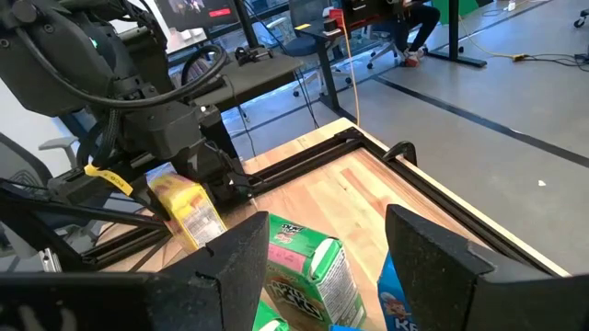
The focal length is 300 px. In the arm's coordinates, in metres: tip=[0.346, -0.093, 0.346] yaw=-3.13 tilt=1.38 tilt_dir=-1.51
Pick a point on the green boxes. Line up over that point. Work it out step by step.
Green boxes: pixel (299, 268)
Where the gripper would land: below the picture
Gap right in the picture ≈ -0.037 m
Gap up in the picture ≈ 0.053 m
Picture right, in the arm's axes = (cos(yaw), sin(yaw)) = (cos(-3.13), sin(-3.13)) = (-1.000, -0.012)
Picture up, in the arm's axes = (-sin(yaw), cos(yaw)) = (0.012, -1.000)
Move = gap right × picture right + gap up × picture up = -0.037 × (-1.000, -0.012) + 0.053 × (0.012, -1.000) = (0.038, -0.053) m
Target = tip + move = (0.346, -0.093) + (0.038, -0.053) = (0.384, -0.146) m
Length of the move = √(0.038² + (-0.053)²) = 0.065 m
Lined up before moving (within 0.02 m)? 0.065 ≥ 0.02, so no
